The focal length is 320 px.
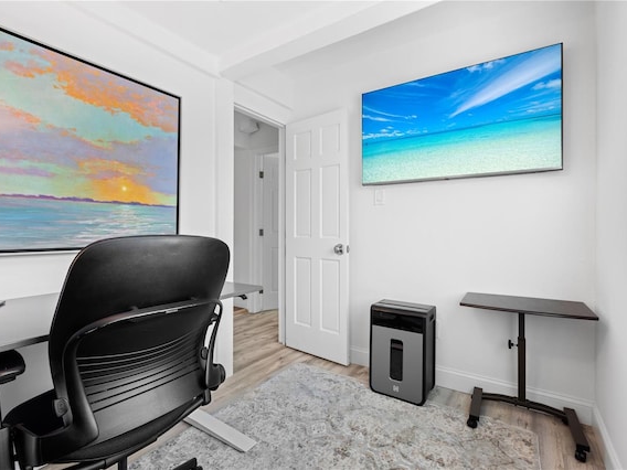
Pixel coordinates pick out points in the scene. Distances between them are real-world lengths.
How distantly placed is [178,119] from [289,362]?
217cm

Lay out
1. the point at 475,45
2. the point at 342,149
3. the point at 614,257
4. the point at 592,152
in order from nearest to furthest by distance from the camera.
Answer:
the point at 614,257 < the point at 592,152 < the point at 475,45 < the point at 342,149

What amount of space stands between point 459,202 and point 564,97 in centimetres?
88

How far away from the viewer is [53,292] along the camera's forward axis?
67.8 inches

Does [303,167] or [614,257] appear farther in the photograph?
[303,167]

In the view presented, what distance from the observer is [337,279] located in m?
2.81

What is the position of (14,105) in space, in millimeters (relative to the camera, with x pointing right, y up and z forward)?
(-1436, 625, 1569)

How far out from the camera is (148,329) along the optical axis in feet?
3.39

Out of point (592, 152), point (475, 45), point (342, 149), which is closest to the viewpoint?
point (592, 152)

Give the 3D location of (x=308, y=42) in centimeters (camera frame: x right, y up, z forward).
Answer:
(-3, 129, 212)

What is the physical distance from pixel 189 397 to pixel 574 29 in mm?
2892

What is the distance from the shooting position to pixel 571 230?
1920 millimetres

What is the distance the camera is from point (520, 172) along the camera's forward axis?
2011 millimetres

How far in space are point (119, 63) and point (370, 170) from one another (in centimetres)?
188

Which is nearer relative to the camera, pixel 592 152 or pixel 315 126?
pixel 592 152

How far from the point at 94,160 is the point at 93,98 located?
36 cm

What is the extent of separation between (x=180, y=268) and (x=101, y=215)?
3.92ft

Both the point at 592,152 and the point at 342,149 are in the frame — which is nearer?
the point at 592,152

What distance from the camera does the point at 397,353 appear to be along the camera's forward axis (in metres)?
2.20

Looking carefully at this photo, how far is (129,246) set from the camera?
2.93 feet

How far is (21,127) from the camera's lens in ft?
5.21

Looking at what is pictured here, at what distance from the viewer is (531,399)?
2049 mm

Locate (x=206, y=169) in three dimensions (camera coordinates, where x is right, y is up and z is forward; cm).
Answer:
(-84, 52, 252)
